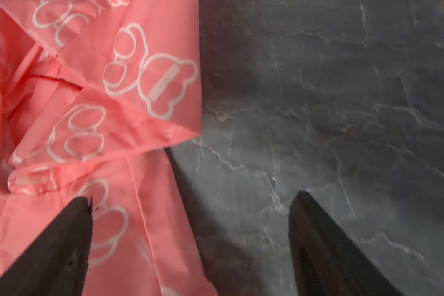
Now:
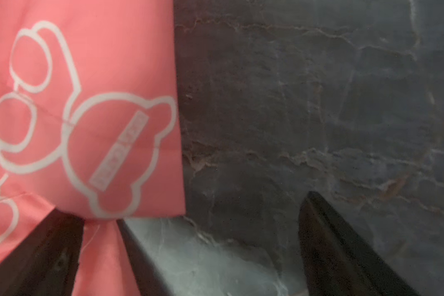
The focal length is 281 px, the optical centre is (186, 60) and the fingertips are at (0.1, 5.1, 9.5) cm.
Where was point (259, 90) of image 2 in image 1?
[262, 69]
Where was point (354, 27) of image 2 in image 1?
[324, 27]
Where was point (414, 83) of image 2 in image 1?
[365, 62]
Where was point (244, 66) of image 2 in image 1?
[252, 54]
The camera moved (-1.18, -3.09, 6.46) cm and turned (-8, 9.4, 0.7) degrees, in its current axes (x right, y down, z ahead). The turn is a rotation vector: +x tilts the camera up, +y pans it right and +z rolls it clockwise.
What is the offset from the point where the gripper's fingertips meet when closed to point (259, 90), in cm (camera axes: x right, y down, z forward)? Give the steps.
Match in image 1: (262, 69)
Lens distortion: small
Without the rotation = (262, 69) rotated by (8, -9.4, -0.7) degrees = (214, 29)
Parallax in y = 29 - 90 = -61 px
Pixels from centre = 29 - 60 = -31 px
Depth = (focal length * move down - pixels from centre * move ahead) / parallax = (281 * (-3.09) - (-31) * 6.46) / (-61) = (-868.29 - (-200.26)) / (-61) = -668.03 / (-61) = 11.0 cm
Right of the camera = (x - centre x) * depth / focal length = (259 - 186) * 11.0 / 281 = 2.9 cm
Down from the camera = (y - centre y) * depth / focal length = (90 - 60) * 11.0 / 281 = 1.2 cm
Offset = (right, down, depth) - fingertips = (2.9, 1.2, 11.0) - (0.1, 5.1, 9.5) = (2.8, -3.9, 1.5) cm
Between the fingers? no
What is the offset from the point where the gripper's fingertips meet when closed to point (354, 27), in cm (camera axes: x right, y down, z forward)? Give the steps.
Match in image 1: (324, 27)
Lens distortion: small
Without the rotation = (324, 27) rotated by (8, -9.4, -0.7) degrees = (273, -12)
Parallax in x = 273 - 354 = -81 px
Pixels from centre = 273 - 186 = 87 px
Depth = (focal length * move right - pixels from centre * move ahead) / parallax = (281 * (-1.18) - 87 * 6.46) / (-81) = (-331.58 - 562.02) / (-81) = -893.6 / (-81) = 11.0 cm
Right of the camera = (x - centre x) * depth / focal length = (354 - 186) * 11.0 / 281 = 6.6 cm
Down from the camera = (y - centre y) * depth / focal length = (27 - 60) * 11.0 / 281 = -1.3 cm
Offset = (right, down, depth) - fingertips = (6.6, -1.3, 11.0) - (0.1, 5.1, 9.5) = (6.5, -6.4, 1.5) cm
Between the fingers? no
